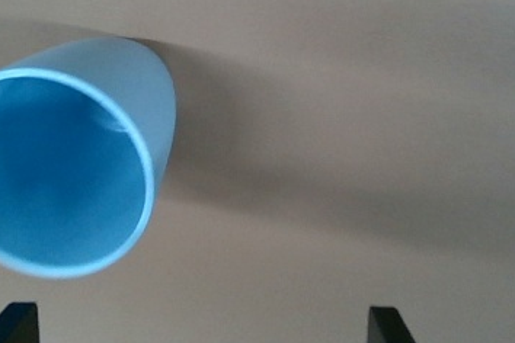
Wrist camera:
To get the tool pointing straight at the whole cup, which way do I go and by how much in cm? A rough figure will do. Digits only. Use signs: + is right and down.
(-8, -3)
how far do the fingers have to go forward to get to the whole cup
Use cm. A rough figure will do. Digits only.
10
